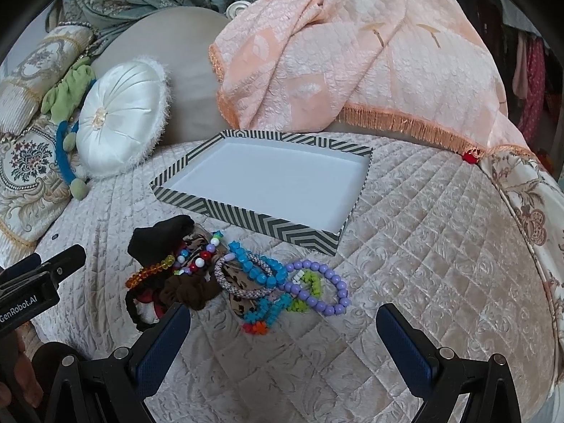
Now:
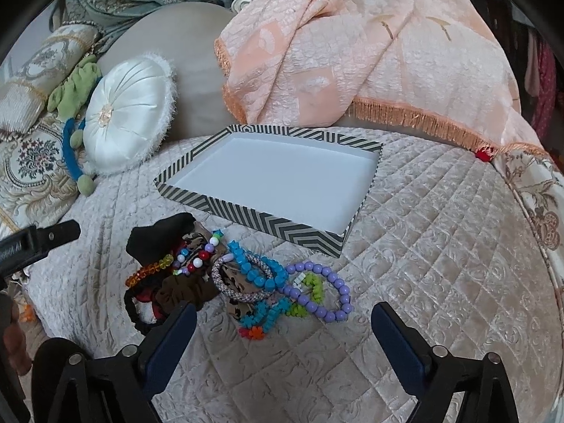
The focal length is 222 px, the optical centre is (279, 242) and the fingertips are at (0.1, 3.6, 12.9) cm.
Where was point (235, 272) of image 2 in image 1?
[237, 271]
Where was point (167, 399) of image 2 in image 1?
[171, 398]
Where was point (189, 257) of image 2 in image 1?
[190, 257]
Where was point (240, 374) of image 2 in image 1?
[246, 369]
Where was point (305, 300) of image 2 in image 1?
[305, 295]
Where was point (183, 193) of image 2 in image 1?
[181, 196]
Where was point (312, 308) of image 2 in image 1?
[312, 302]
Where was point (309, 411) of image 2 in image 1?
[314, 401]
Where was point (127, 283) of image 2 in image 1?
[127, 284]
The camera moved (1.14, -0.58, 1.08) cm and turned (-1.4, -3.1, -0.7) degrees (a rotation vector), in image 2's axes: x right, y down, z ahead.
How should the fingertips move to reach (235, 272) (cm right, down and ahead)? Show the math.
In image 1: (237, 271)
Lens distortion: small
Without the rotation = (237, 271) rotated by (1.4, 3.1, 0.7) degrees = (249, 265)
Shift in x = 249 - 235 = 14 px
Pixels from centre = 249 - 279 = -30 px
Depth = (focal length * move right - pixels from centre * move ahead) / shift = (222 * 1.14 - (-30) * 1.08) / 14 = (253.08 - (-32.4)) / 14 = 285.48 / 14 = 20.4 cm
Right of the camera = (x - centre x) * depth / focal length = (235 - 279) * 20.4 / 222 = -4.0 cm
Down from the camera = (y - centre y) * depth / focal length = (272 - 242) * 20.4 / 222 = 2.8 cm
From the fingertips = (right, down, depth) - fingertips = (-4.0, 2.8, 20.4) - (0.1, 3.6, 12.9) = (-4.1, -0.8, 7.5) cm
Between the fingers? no
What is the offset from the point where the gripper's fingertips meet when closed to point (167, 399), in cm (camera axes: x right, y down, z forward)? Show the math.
In image 1: (171, 398)
Lens distortion: too large to triangulate
Estimated depth ≈ 15.1 cm
Right of the camera ≈ -10.6 cm
Down from the camera ≈ 14.8 cm
From the fingertips = (right, down, depth) - fingertips = (-10.6, 14.8, 15.1) - (0.1, 3.6, 12.9) = (-10.7, 11.2, 2.2) cm
Between the fingers? no
